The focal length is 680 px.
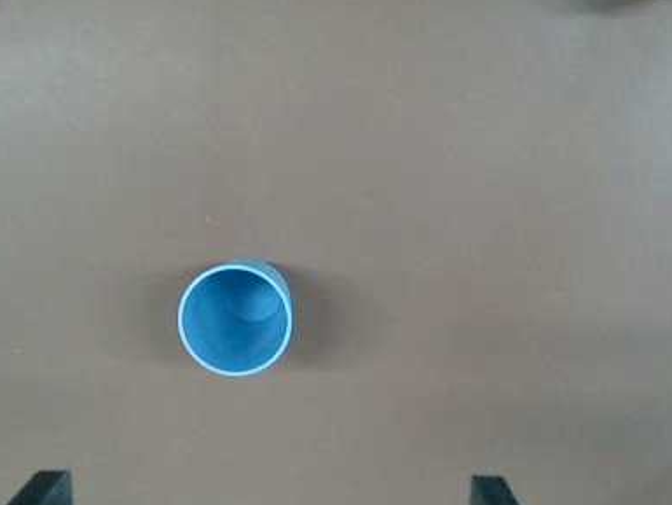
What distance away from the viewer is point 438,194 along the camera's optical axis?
0.560m

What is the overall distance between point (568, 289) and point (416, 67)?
0.734ft

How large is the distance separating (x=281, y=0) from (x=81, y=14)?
164mm

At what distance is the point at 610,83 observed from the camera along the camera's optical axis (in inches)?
21.60

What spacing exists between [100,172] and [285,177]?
0.154 m

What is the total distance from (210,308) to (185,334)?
0.242 feet

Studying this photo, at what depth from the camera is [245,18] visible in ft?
1.773

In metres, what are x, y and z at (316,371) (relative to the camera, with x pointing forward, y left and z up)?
(0.580, 0.017, -0.102)

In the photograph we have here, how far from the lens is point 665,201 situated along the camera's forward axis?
1.842 feet

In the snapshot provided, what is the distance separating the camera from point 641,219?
1.848ft

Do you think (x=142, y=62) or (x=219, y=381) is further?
(x=219, y=381)

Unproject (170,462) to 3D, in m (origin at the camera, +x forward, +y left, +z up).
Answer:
(0.591, 0.146, -0.184)

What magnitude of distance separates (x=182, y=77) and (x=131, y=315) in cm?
20.4

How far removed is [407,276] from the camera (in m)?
0.569

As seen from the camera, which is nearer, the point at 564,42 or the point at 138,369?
the point at 564,42

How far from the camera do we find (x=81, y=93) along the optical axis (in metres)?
0.548

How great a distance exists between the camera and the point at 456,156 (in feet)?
1.825

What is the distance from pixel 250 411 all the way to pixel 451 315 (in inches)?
7.53

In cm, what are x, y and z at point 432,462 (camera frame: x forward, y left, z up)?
(59.1, -8.3, -18.2)

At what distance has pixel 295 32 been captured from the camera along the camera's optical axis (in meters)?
0.542
